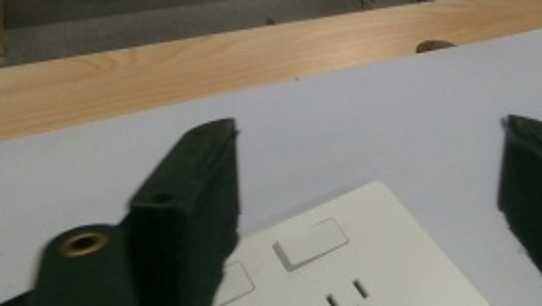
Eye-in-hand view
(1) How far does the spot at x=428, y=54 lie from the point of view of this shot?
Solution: Roughly 33.6 cm
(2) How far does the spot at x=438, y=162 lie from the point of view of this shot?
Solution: Roughly 26.1 cm
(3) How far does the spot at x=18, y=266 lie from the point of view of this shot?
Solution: Roughly 21.3 cm
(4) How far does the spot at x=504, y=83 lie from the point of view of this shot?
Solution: Roughly 31.6 cm
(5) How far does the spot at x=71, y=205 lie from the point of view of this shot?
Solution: Roughly 23.6 cm
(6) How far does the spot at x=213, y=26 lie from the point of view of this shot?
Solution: Roughly 152.5 cm
